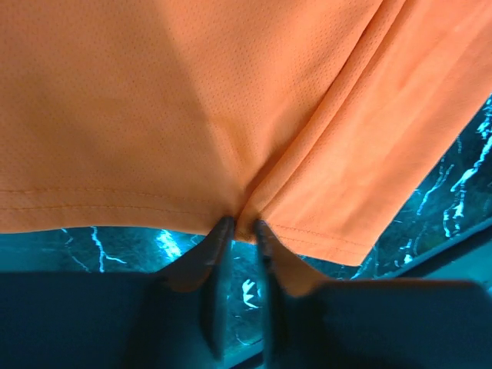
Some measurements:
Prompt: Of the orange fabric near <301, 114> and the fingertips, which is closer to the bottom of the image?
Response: The fingertips

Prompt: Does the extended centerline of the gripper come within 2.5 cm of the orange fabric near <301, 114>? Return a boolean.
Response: False

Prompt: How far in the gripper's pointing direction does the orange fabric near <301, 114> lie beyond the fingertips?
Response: 3.3 cm

